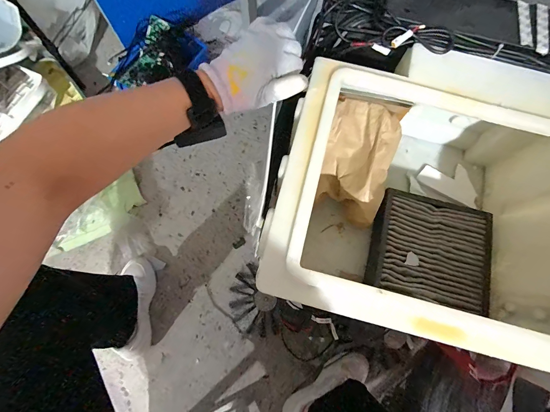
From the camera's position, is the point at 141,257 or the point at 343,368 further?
the point at 141,257

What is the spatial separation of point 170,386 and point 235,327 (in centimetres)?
22.9

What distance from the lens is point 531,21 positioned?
38.9 centimetres

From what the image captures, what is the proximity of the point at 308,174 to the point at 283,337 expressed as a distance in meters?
0.662

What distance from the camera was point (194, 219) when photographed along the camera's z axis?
93.8 cm

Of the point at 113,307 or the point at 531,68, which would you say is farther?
the point at 113,307

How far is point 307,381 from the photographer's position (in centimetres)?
81.1

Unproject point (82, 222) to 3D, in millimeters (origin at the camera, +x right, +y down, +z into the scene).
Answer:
(-585, 51, 864)

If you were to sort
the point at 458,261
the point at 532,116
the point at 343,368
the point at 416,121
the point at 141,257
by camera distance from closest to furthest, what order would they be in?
the point at 532,116 < the point at 458,261 < the point at 416,121 < the point at 343,368 < the point at 141,257

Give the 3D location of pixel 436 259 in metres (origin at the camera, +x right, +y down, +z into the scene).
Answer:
(0.272, 0.090, 0.479)

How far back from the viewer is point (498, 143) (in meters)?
0.524

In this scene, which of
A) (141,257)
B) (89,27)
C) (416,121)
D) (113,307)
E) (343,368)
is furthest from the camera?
(89,27)

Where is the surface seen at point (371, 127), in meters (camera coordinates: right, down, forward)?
(0.146, -0.119, 0.432)

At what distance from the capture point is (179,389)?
78.9 centimetres

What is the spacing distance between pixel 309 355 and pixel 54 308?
0.641 metres

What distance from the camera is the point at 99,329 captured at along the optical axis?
0.634m

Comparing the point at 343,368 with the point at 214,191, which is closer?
the point at 343,368

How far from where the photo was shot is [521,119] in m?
0.376

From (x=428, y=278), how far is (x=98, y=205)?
0.905 m

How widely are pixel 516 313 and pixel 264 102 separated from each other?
476 mm

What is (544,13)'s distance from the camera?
1.299ft

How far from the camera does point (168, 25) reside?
0.989 meters

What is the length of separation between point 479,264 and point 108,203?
38.09 inches
